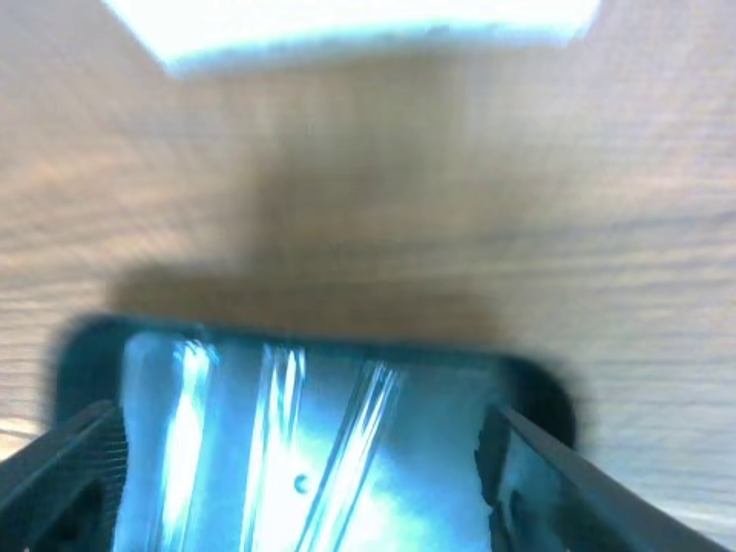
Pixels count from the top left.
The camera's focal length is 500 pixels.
[request] teleop check: sideways distance from claw to the tubes at [270, 422]? Round it. Say it as you would aloud.
[reply] Left: two centimetres.
[request] Quick one: depth of the tubes at [270, 422]? Round it. Say it as you would aloud.
[reply] Twenty centimetres.
[request] Relative to my gripper, is the tray at [88, 361] on the left or the right?
[reply] Left.
